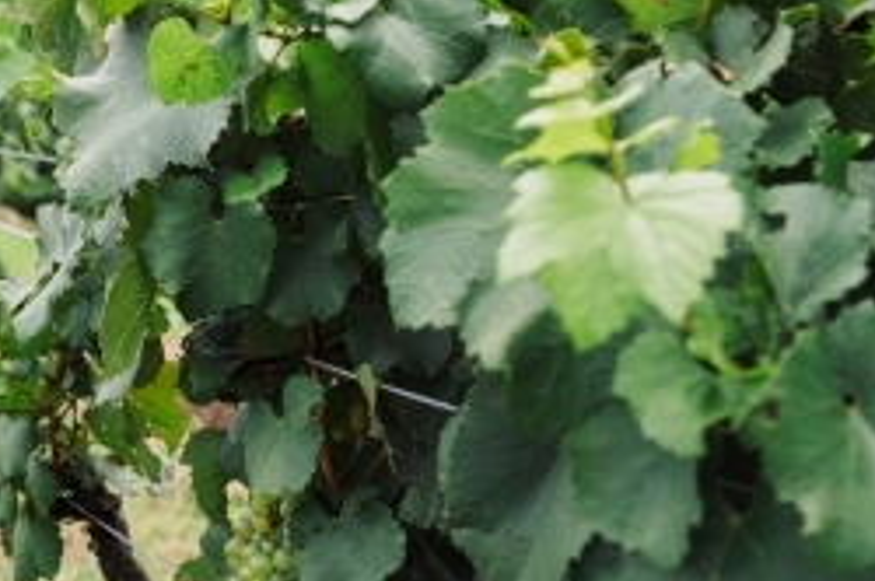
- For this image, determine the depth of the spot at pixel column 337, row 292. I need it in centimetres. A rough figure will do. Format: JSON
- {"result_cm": 153}
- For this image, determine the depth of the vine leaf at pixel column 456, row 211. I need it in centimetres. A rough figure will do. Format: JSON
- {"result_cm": 129}
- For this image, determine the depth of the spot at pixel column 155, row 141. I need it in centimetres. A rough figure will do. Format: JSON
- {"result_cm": 147}
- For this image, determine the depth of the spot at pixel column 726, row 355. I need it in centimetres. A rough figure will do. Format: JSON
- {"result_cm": 118}
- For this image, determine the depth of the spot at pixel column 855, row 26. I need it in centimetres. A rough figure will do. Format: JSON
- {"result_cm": 139}
